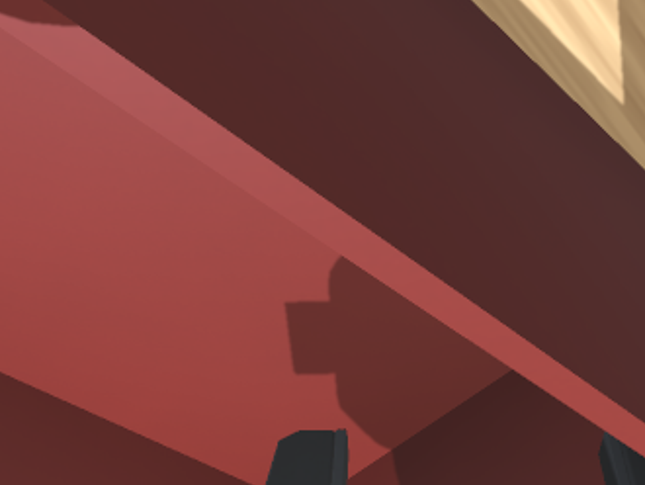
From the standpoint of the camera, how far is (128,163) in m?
0.137

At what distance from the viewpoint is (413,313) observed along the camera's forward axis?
0.158m

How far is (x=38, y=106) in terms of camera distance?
130 mm

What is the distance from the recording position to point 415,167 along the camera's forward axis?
0.062 m

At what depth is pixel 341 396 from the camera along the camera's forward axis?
6.92 inches

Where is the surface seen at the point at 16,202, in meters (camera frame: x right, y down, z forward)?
(-0.054, -0.007, 0.143)

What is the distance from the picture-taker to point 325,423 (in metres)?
0.182

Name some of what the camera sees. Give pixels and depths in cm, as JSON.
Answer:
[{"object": "bin", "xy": [167, 325], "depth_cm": 16.2}]

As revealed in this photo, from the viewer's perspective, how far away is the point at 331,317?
0.523 ft

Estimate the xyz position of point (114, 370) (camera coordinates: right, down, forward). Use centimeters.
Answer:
(-4.4, 2.7, 17.1)

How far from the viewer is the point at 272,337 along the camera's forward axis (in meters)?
0.164
